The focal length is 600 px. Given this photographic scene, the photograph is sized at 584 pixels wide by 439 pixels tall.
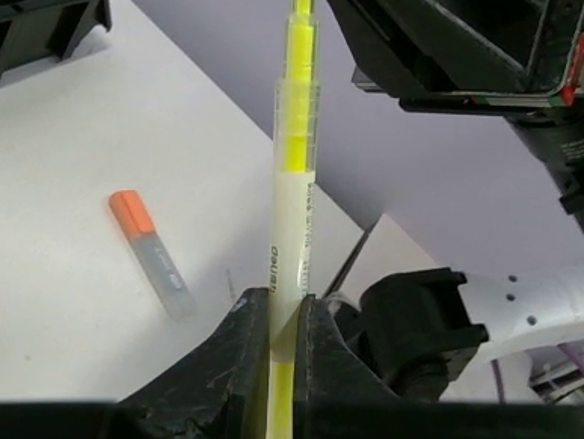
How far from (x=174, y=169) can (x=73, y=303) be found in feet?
0.61

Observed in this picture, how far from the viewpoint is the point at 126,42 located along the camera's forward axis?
0.64m

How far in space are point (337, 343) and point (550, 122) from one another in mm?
173

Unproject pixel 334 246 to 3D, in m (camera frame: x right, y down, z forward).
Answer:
(0.047, 0.030, 0.650)

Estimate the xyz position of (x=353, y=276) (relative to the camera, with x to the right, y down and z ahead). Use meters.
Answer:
(0.065, 0.061, 0.622)

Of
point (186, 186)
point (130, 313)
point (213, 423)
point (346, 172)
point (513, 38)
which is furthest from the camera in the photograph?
point (346, 172)

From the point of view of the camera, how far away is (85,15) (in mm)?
521

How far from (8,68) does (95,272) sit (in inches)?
7.89

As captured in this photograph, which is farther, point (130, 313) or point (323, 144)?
point (323, 144)

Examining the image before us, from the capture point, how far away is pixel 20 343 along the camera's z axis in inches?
14.64

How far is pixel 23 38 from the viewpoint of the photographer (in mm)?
482

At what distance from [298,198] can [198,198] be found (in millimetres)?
430

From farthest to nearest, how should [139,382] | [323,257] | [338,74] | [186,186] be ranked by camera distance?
[338,74]
[323,257]
[186,186]
[139,382]

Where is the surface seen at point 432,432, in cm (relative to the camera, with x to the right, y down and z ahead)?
(0.8, 1.2, 3.2)

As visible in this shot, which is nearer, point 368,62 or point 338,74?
point 368,62

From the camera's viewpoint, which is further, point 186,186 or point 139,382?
point 186,186

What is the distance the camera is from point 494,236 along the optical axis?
2.317 feet

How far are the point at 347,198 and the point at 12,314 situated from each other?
45.2 centimetres

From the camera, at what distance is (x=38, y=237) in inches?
16.79

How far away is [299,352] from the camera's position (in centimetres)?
10.2

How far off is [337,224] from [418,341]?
0.29 m

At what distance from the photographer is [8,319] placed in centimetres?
37.7

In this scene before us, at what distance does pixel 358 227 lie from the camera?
707 mm
